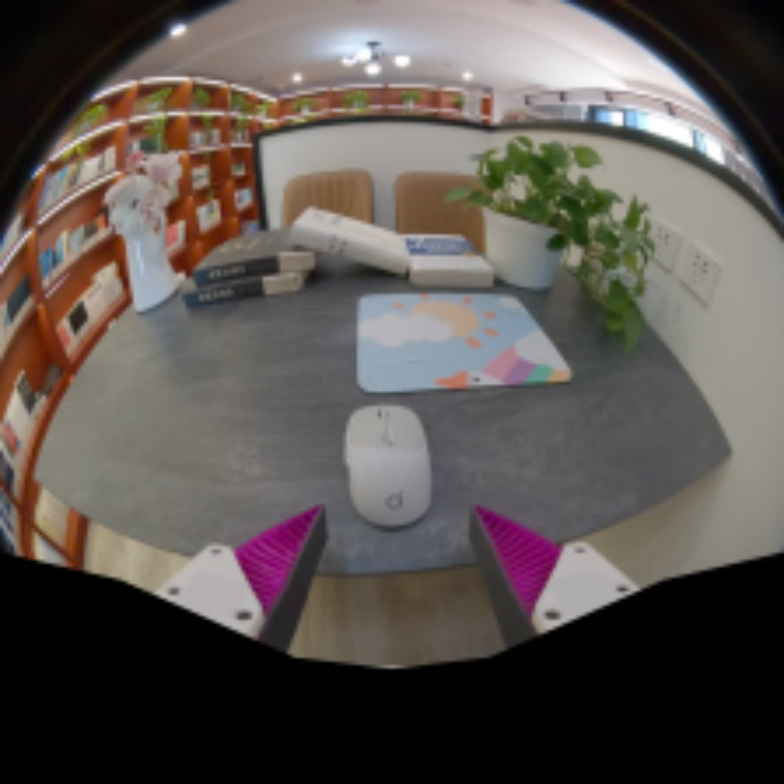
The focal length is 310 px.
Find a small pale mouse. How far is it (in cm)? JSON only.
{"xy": [386, 456], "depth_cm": 21.3}
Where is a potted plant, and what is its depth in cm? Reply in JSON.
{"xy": [537, 211], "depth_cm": 32.9}
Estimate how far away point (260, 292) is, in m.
0.466
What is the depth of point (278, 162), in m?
1.075
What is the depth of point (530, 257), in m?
0.440
